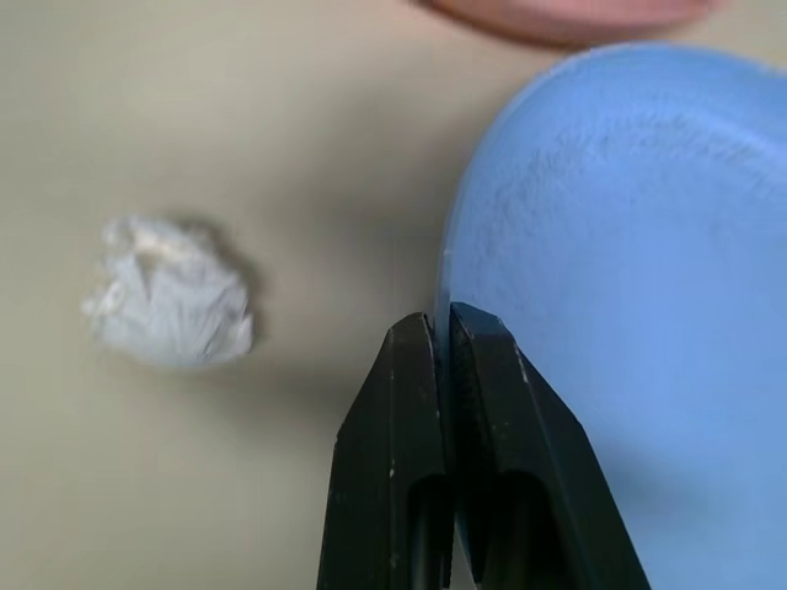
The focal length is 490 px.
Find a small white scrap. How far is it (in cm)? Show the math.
Location: (170, 307)
Edge pixels: (111, 278), (251, 319)
Apparent span = √((251 - 111)² + (319 - 278)²) = 146 px
Physical span ≈ 3.7 cm
Depth = focal length × physical span / apparent span = 490 × 3.7 / 146 = 12.4 cm
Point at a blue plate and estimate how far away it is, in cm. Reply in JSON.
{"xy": [619, 220], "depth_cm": 14.2}
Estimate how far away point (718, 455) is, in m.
0.124
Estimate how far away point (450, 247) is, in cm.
11.7
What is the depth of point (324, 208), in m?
0.143
